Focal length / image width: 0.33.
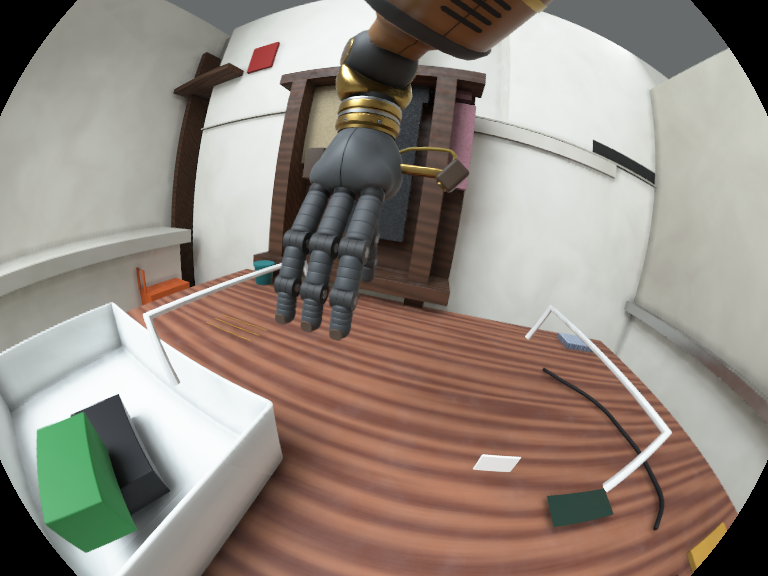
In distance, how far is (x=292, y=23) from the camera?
873 millimetres

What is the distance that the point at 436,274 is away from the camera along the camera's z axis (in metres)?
0.995

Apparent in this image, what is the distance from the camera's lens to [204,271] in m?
1.449

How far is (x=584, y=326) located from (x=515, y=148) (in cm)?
94.0

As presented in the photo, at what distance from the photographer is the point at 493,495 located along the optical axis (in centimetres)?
23.7

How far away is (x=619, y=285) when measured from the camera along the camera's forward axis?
0.912 meters

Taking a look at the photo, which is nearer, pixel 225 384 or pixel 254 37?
pixel 225 384

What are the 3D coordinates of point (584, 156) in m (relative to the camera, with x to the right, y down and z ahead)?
(0.922, -0.605, 0.796)

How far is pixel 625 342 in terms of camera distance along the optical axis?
928mm

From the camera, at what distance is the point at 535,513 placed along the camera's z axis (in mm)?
196

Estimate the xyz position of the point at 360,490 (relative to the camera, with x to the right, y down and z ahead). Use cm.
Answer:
(-2.9, 25.0, 24.3)

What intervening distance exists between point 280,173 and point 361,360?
77.8 centimetres

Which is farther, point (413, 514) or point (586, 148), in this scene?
point (586, 148)

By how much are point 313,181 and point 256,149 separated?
134.7 cm

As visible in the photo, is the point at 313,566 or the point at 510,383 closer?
the point at 313,566

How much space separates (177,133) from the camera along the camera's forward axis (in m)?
1.215

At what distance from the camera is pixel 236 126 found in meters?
1.130

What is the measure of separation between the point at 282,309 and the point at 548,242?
1160 millimetres

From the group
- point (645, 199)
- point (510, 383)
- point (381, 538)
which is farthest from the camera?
point (645, 199)

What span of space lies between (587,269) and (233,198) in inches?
76.66

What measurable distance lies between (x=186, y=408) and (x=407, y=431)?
0.357m

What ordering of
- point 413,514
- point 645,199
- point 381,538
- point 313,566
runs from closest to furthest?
point 313,566 → point 381,538 → point 413,514 → point 645,199

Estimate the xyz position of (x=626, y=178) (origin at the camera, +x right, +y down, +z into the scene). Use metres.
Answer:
(1.214, -0.548, 0.766)
